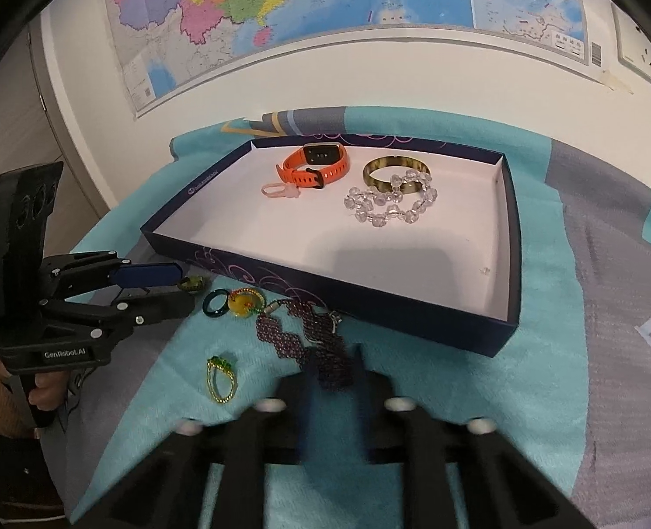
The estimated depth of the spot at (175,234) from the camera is 240 millimeters.
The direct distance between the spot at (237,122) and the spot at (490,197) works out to 397 millimeters.
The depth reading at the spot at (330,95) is 314 millimeters.
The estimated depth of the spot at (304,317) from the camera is 148 millimeters.
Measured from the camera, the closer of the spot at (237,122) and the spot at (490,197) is the spot at (490,197).
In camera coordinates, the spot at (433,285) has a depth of 147 millimeters.
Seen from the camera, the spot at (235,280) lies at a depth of 182 millimeters.
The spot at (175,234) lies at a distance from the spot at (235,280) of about 114 millimeters.
